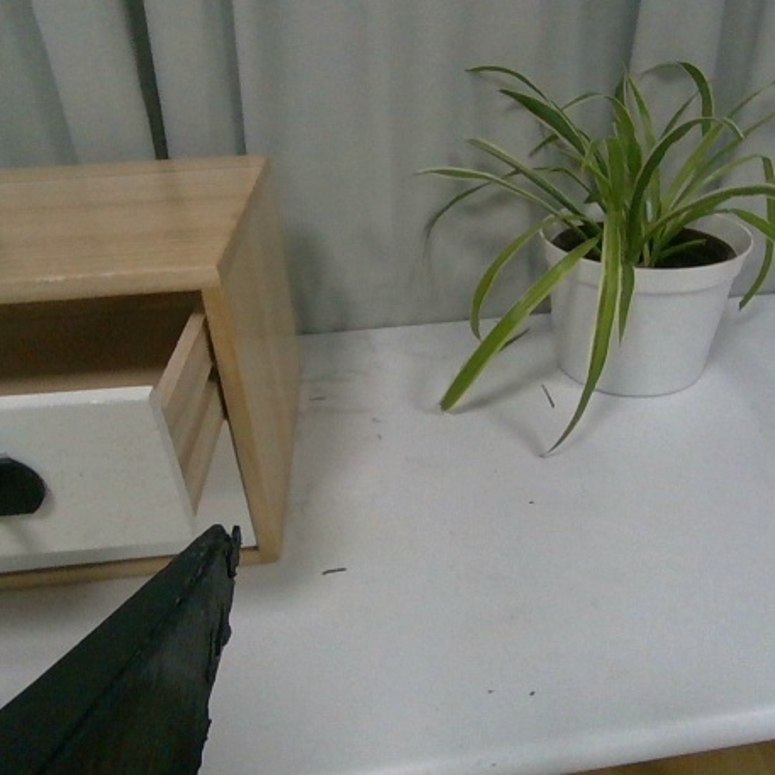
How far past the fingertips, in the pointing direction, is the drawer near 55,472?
0.143 meters
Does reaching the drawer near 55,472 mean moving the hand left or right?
left
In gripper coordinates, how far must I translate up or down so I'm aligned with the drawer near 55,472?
down 0.103 meters
